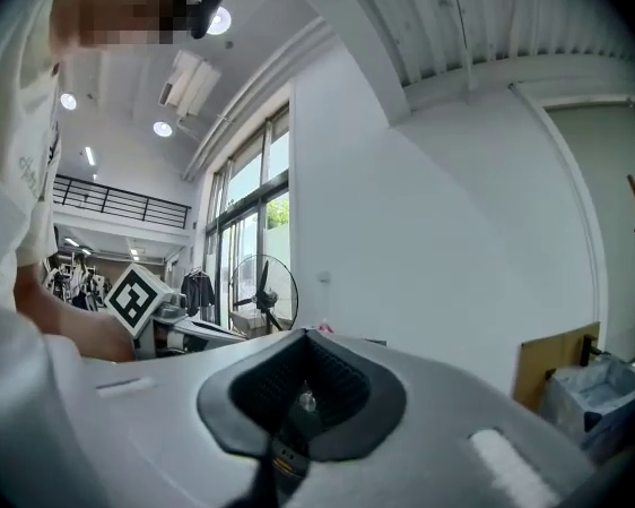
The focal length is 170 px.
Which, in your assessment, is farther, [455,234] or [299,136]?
[299,136]

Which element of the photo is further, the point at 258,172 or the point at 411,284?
the point at 258,172

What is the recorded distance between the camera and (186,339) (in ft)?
0.521

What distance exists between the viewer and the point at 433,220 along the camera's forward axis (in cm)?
93.6

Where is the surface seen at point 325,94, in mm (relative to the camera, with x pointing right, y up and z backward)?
(126, 1880, -1570)

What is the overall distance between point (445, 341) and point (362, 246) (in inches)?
31.92

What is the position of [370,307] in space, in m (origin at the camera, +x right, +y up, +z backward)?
(0.360, -0.364, -1.130)

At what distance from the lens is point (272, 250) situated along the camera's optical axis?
89.91 inches

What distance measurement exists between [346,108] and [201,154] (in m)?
4.132

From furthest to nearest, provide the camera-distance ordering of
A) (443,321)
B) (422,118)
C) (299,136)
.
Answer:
(299,136)
(422,118)
(443,321)

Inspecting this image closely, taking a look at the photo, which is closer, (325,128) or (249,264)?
(325,128)

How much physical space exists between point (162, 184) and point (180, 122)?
179.8 centimetres

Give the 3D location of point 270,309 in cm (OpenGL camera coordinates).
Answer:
(-38.9, -46.7, -137.0)

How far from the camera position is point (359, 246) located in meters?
1.222

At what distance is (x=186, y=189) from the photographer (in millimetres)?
4110

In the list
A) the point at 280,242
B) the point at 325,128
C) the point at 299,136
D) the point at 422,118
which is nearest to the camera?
the point at 422,118

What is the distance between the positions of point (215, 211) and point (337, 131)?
361.6 centimetres

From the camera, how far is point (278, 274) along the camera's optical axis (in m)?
1.410

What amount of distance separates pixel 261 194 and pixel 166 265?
457.8cm

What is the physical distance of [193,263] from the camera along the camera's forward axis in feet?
11.800

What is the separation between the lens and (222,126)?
2.907 m

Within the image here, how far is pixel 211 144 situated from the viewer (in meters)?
3.270

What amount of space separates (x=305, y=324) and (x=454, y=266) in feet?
3.933
